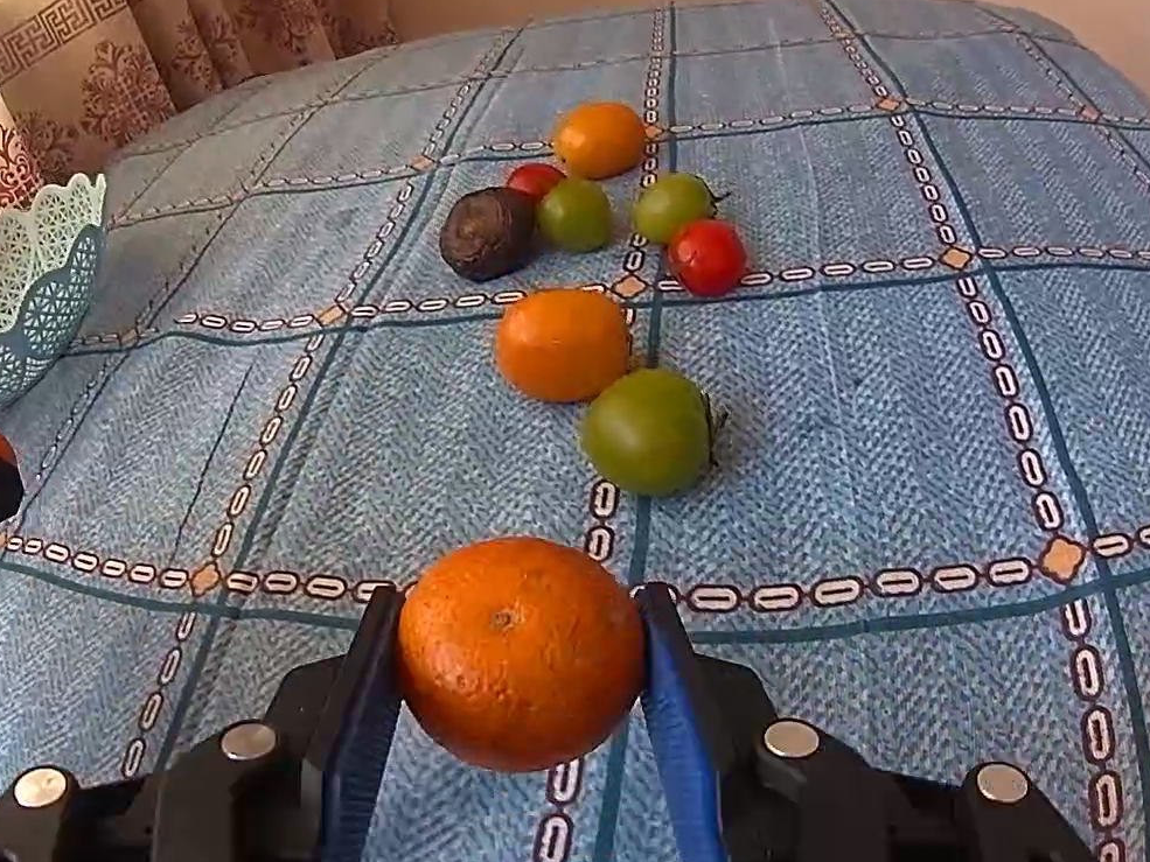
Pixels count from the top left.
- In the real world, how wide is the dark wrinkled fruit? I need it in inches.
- about 1.5 inches
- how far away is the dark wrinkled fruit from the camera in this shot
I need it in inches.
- about 11.0 inches
